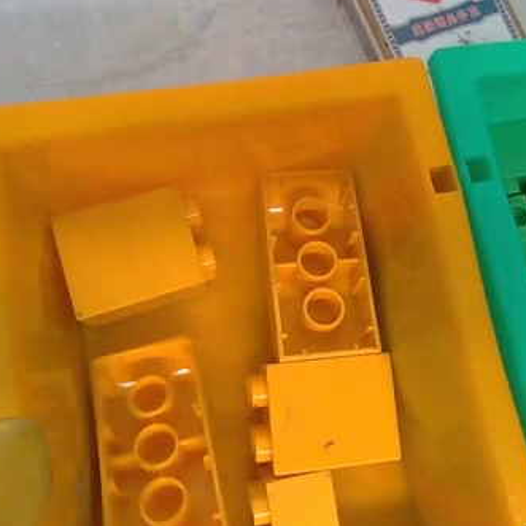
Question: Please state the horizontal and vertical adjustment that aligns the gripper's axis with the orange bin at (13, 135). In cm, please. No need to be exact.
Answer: 7 cm left, 3 cm up

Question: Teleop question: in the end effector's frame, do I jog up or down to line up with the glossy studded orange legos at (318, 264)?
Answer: down

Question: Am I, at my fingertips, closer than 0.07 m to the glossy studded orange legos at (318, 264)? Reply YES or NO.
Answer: NO

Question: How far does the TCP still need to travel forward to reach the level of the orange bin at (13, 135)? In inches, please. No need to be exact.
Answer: roughly 3 in

